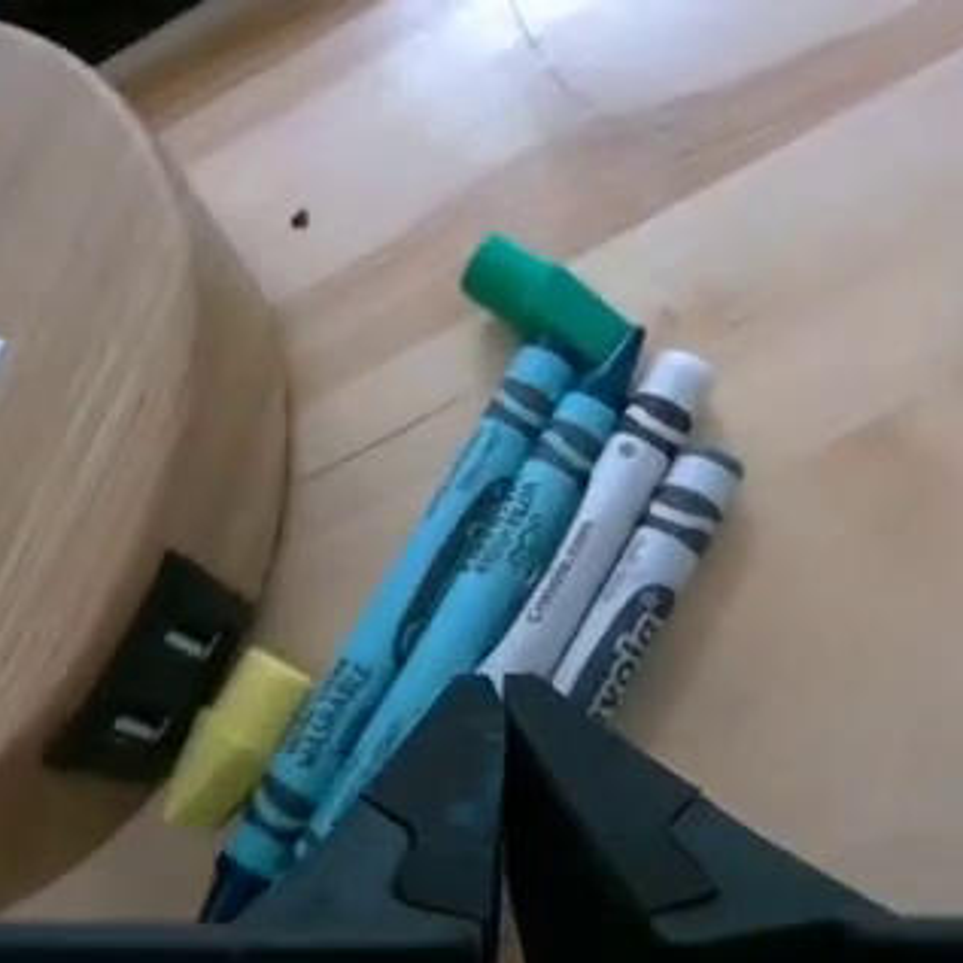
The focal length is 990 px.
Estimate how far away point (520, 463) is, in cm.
12.5
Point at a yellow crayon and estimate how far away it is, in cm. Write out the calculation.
Pixel: (241, 730)
Edges: (183, 825), (280, 656)
Size in pixels = √((280 − 183)² + (825 − 656)²) = 195 px
Physical size ≈ 2.4 cm
Depth = focal length × physical size / size in pixels = 990 × 2.4 / 195 = 12.2 cm
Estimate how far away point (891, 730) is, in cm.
10.8
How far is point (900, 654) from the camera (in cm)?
11.1
